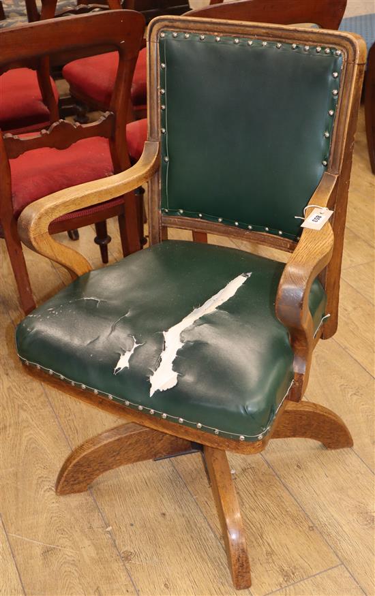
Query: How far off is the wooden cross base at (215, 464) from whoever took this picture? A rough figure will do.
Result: About 204 centimetres.
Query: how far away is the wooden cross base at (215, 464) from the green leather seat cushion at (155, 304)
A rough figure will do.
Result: About 35 centimetres.
